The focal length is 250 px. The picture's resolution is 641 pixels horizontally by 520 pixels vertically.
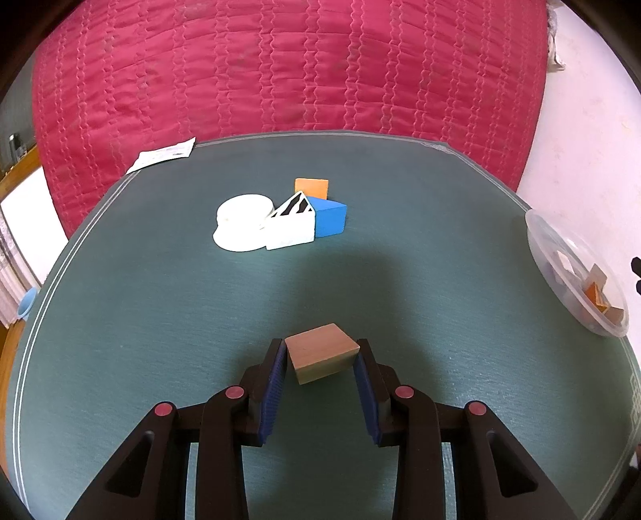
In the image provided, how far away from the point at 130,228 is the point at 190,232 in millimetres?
97

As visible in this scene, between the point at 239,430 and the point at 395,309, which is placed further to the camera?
the point at 395,309

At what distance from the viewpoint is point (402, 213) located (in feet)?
0.835

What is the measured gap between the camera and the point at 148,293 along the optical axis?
6.39 inches

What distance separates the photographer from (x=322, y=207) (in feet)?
0.637

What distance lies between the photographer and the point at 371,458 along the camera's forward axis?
0.101 metres

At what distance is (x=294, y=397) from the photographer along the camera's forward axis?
0.123 metres

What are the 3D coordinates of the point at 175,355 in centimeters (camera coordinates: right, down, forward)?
(-9.3, 4.6, 13.2)

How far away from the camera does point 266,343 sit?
144mm

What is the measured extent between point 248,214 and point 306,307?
3.71 inches

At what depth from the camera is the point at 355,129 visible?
0.528 meters

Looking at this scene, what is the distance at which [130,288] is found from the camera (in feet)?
0.540

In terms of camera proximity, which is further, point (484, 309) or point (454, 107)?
point (454, 107)

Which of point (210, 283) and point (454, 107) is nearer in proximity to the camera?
point (210, 283)

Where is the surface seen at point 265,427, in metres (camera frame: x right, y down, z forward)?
(-0.018, 0.046, 0.067)

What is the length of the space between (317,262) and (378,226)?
0.266ft

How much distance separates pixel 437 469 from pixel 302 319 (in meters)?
0.124
